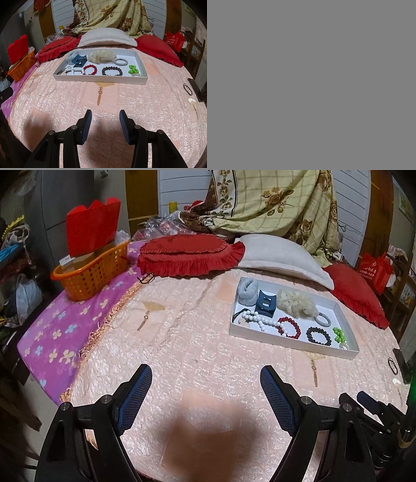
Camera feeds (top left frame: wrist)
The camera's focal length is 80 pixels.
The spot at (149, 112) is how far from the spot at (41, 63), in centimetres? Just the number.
67.3
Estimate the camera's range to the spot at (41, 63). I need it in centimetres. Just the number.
41.7
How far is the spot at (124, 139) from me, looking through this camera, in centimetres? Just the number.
14.6
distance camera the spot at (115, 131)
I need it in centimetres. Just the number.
15.8
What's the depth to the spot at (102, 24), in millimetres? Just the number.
694
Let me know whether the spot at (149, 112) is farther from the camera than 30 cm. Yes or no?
no
